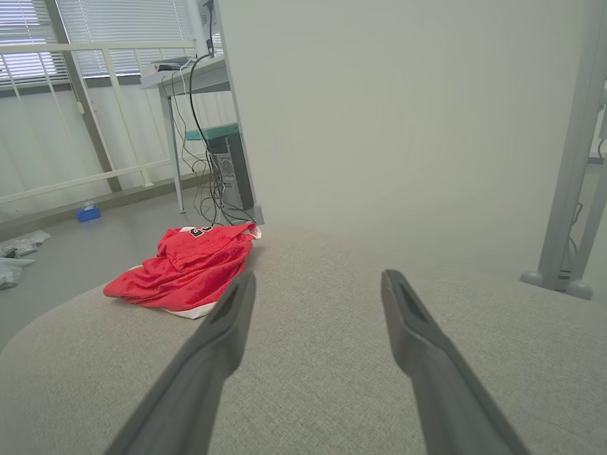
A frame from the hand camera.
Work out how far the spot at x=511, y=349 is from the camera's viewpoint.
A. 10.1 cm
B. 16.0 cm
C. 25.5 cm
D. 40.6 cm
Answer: C
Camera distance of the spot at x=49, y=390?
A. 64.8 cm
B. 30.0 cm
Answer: B
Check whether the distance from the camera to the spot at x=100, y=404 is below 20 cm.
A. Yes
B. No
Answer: B
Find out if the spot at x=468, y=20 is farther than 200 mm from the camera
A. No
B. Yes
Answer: B
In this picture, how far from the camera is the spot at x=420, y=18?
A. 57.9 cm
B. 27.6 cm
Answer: A
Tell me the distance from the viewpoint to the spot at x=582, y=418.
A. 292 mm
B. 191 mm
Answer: B
